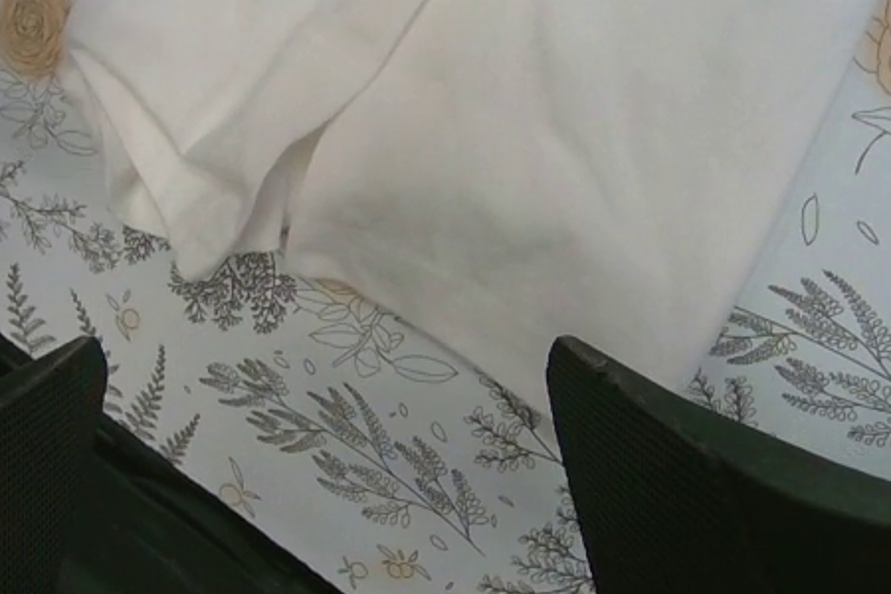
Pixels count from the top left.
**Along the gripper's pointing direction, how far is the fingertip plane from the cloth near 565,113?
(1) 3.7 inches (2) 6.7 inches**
1

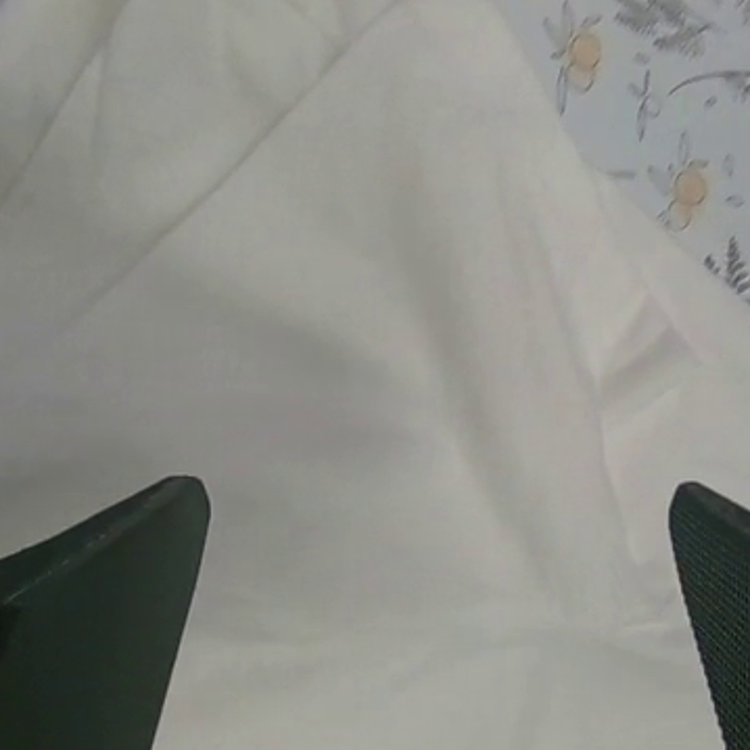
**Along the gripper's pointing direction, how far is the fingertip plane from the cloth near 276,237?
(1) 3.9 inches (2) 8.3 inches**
1

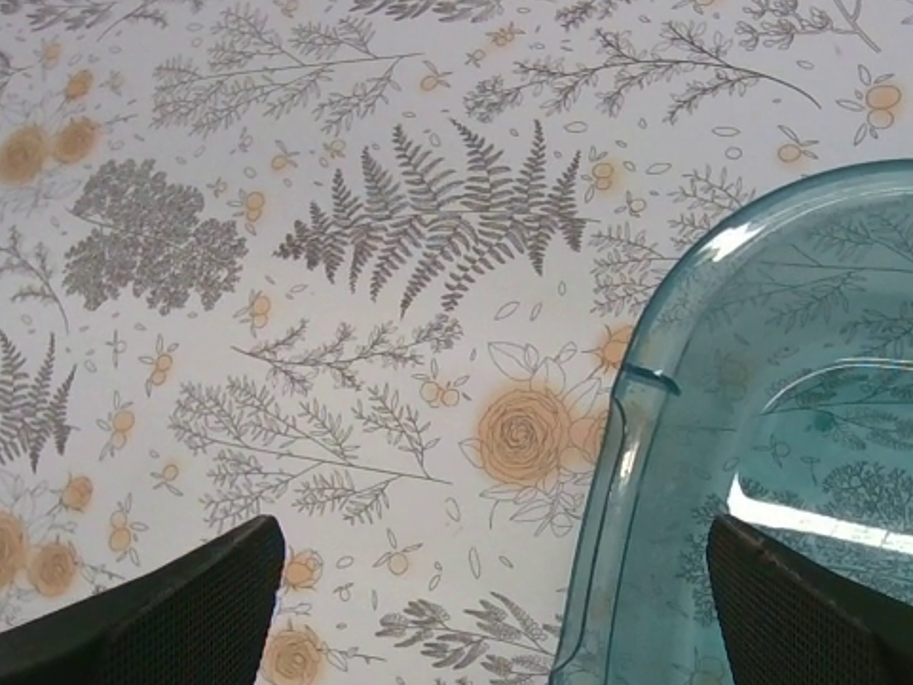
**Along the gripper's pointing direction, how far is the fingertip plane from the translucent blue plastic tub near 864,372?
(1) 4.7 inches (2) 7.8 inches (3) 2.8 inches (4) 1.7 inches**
1

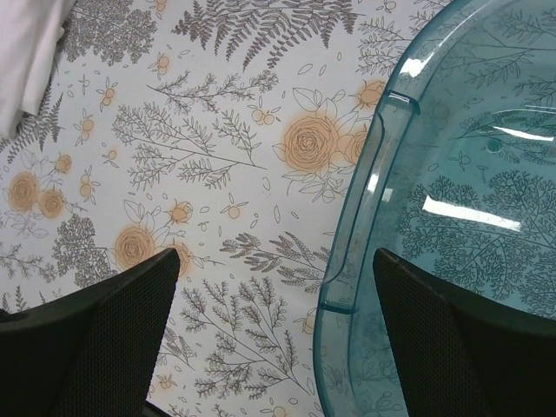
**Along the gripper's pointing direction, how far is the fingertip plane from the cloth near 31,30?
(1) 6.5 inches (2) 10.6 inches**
2

